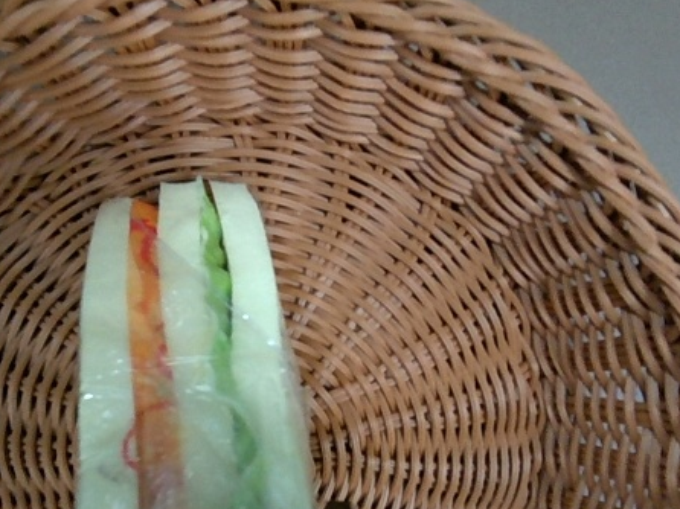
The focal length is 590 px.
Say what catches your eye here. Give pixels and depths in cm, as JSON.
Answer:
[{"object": "sandwich", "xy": [195, 438], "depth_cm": 12.5}]

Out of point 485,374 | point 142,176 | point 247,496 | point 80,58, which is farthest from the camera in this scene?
point 485,374

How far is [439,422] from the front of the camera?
20.3 cm

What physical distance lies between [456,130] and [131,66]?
9.5 cm

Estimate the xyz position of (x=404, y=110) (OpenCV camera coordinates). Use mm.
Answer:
(19, -43, 181)

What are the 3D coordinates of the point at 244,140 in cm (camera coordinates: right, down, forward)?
(-3.1, -3.6, 19.0)

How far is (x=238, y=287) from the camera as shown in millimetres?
150

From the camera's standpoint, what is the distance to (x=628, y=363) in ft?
0.610

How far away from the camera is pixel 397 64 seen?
0.170 meters

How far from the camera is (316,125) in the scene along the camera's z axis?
190mm

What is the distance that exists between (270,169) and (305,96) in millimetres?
25

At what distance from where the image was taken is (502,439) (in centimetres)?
20.8

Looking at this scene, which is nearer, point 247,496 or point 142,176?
point 247,496

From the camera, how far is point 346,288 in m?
0.197

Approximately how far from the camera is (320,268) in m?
0.195

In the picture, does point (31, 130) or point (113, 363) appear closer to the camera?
point (113, 363)

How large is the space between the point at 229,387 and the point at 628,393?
12.9cm

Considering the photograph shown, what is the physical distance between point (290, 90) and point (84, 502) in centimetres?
12.5
